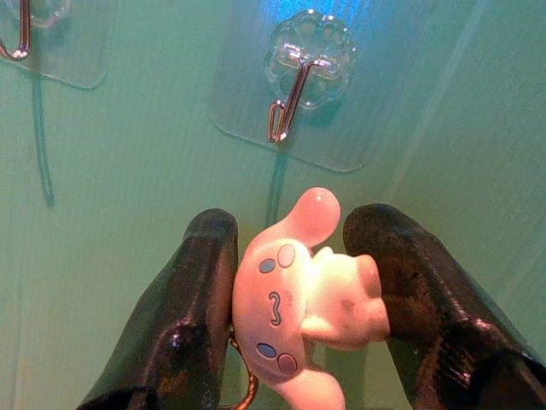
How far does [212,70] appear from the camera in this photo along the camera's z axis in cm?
11.0

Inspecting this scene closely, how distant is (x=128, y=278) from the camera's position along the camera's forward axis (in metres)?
0.136

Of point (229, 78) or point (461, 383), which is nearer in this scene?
point (461, 383)

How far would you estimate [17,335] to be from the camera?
152 millimetres

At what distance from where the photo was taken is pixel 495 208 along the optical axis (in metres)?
0.107

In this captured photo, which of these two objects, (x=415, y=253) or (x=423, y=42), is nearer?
(x=415, y=253)

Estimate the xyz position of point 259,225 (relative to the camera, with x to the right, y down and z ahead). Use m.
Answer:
(-0.005, 0.009, 0.121)

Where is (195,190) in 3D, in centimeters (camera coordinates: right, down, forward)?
(-2.7, -0.4, 12.2)

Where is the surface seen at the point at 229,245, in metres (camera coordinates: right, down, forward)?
(-0.011, 0.011, 0.083)

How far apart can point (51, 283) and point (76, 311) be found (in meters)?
0.015

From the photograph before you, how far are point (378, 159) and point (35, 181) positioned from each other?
12.5cm

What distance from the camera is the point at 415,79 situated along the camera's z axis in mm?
102

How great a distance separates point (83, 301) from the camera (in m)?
0.143

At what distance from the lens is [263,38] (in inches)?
4.10

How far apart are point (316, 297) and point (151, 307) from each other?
35 millimetres

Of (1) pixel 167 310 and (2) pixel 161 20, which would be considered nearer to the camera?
(1) pixel 167 310

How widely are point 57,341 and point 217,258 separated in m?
0.123

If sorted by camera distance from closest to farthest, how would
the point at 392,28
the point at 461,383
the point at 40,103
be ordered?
the point at 461,383 → the point at 392,28 → the point at 40,103

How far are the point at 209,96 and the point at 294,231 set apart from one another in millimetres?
54

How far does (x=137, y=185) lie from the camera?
0.125 metres

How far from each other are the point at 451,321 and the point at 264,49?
88 mm

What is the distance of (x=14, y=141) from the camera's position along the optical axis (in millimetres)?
126

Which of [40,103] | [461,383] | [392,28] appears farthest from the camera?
[40,103]
